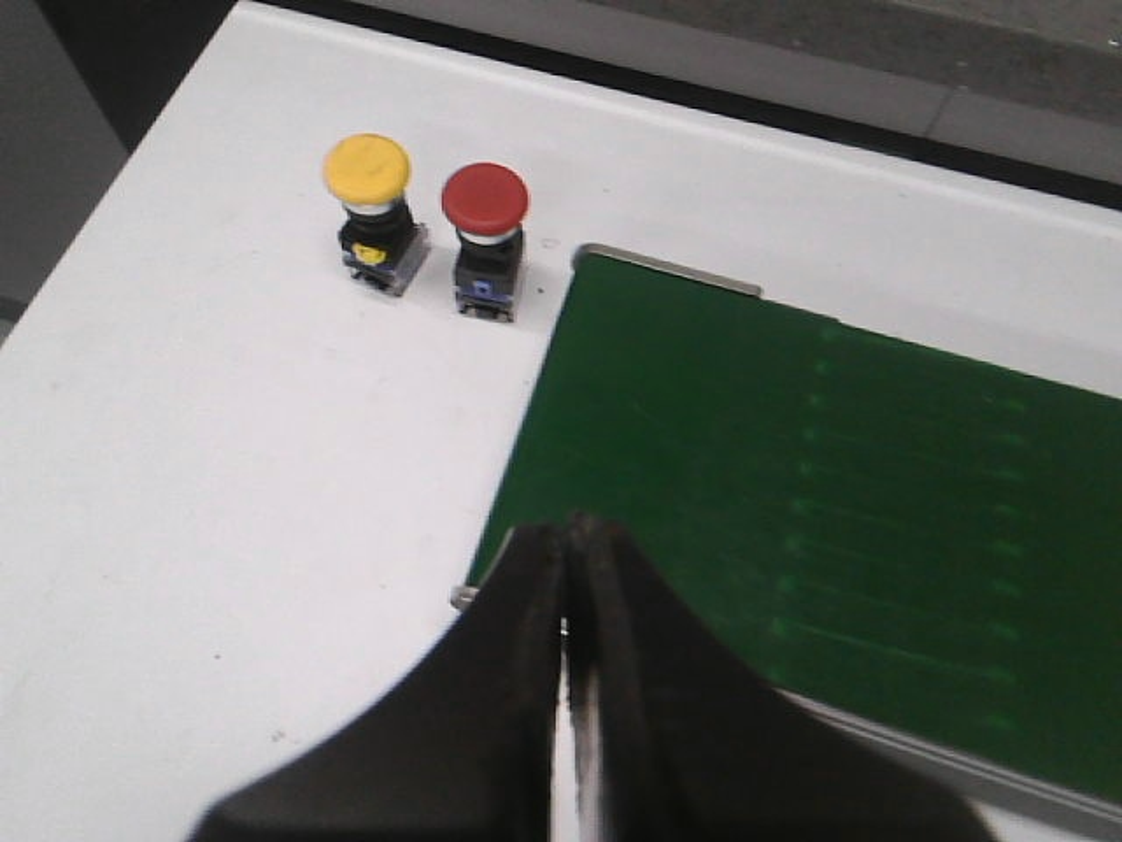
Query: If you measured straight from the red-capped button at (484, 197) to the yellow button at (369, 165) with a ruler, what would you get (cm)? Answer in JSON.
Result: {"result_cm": 5.3}
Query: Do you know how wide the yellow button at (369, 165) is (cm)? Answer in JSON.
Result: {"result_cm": 3.7}
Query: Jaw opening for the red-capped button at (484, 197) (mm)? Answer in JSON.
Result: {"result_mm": 37}
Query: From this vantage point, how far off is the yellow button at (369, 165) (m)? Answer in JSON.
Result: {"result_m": 0.380}
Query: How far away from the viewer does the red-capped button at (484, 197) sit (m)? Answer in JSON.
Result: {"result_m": 0.375}
